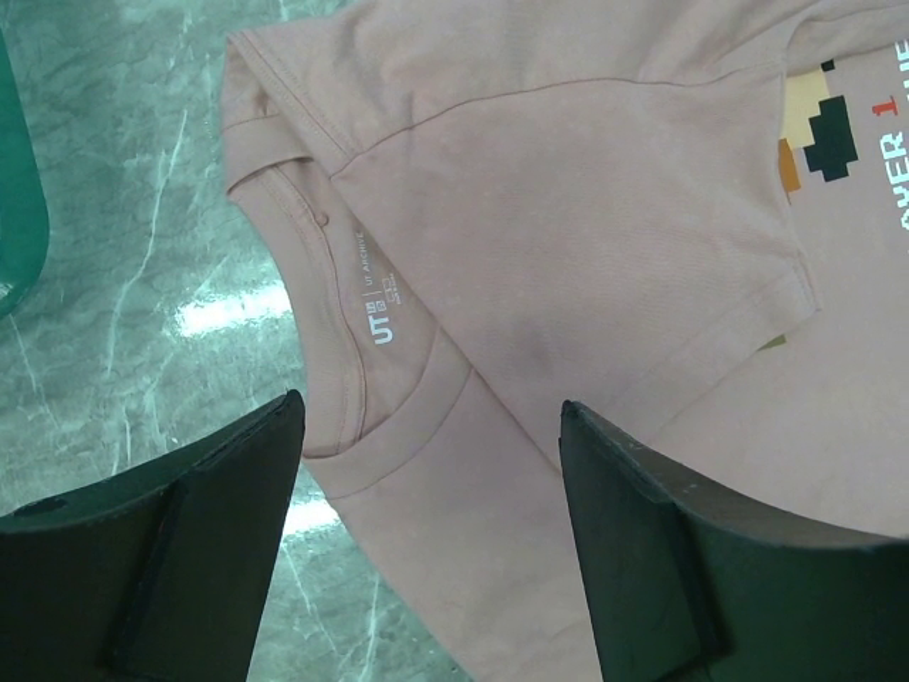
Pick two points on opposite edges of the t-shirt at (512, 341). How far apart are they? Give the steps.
Physical span ≈ 31.0 cm
Edge pixels: (303, 341), (898, 341)
Apparent span = 898 - 303 = 595 px
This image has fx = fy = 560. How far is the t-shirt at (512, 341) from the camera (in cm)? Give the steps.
Depth = focal length * physical span / apparent span = 560 * 31.0 / 595 = 29.2 cm
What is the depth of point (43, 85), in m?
0.257
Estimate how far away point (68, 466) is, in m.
0.266
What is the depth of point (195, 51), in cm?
26.2
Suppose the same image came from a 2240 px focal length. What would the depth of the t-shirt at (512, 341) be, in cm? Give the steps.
Depth = focal length * physical span / apparent span = 2240 * 31.0 / 595 = 116.7 cm
